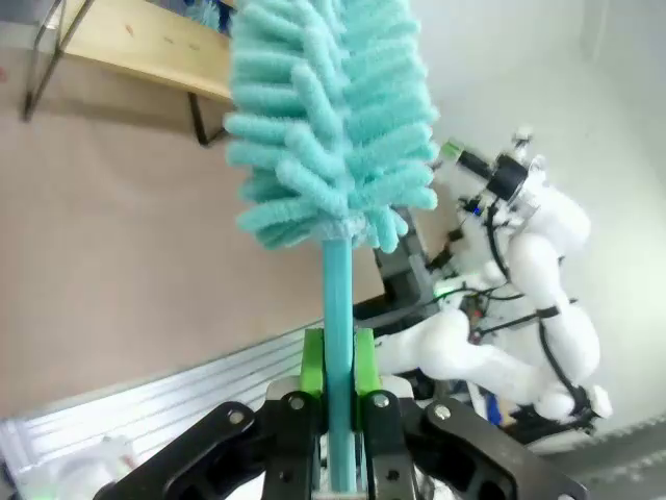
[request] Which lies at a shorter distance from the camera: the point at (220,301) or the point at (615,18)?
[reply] the point at (220,301)
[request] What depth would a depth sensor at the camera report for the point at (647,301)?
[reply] approximately 2.1 metres
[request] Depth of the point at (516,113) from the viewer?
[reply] approximately 2.7 metres
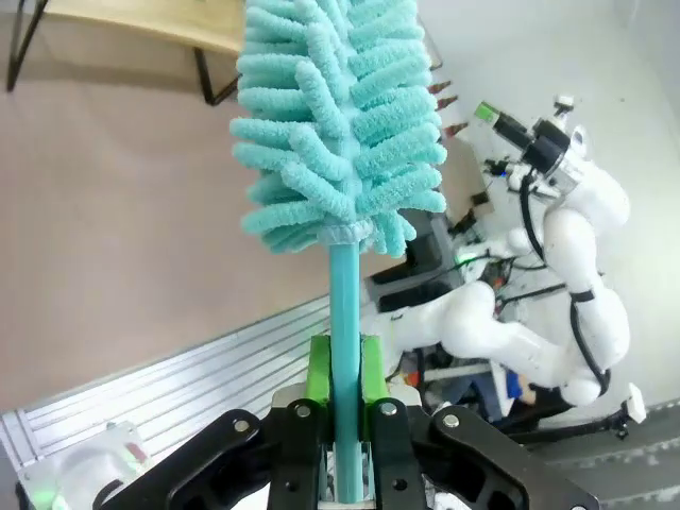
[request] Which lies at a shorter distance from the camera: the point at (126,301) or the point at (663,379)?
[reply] the point at (126,301)
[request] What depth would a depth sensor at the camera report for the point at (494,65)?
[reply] approximately 3.1 metres
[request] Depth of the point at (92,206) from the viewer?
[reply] approximately 0.5 metres
